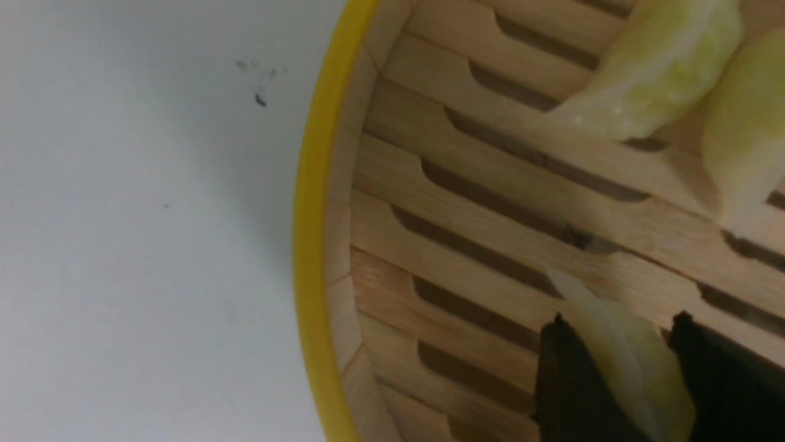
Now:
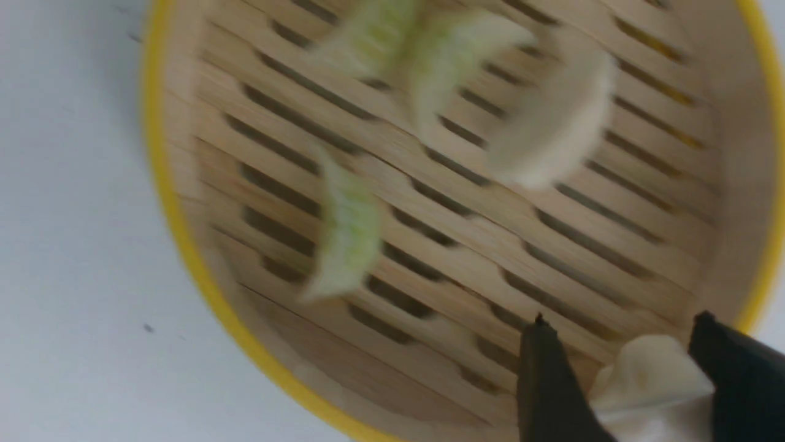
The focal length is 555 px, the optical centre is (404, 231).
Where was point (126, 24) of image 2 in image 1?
[242, 83]
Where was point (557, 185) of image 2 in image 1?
out of view
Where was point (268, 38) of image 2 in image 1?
[465, 89]
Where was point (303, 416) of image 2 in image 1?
out of view
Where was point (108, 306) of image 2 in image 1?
out of view
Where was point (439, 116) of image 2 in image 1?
[758, 189]
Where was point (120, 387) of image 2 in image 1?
out of view
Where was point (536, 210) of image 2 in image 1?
out of view
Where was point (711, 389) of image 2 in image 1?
on the gripper
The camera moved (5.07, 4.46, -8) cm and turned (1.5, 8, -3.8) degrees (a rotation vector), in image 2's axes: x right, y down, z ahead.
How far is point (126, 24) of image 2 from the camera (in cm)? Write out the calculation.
Match in image 1: (242, 83)
Lens distortion: small
With the camera's turn undone = (242, 83) rotated by (-1.5, -8, 3.8) degrees = (166, 78)
Parallax in y = 78 - 24 = 54 px
Pixels from centre = 78 - 231 = -153 px
Depth = (focal length * move down - pixels from centre * move ahead) / parallax = (555 * 4.46 - (-153) * (-8)) / 54 = (2475.3 - 1224) / 54 = 1251.3 / 54 = 23.2 cm
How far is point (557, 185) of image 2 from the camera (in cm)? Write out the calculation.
Match in image 1: out of view, so can't triangulate
Estimated depth ≈ 22.3 cm
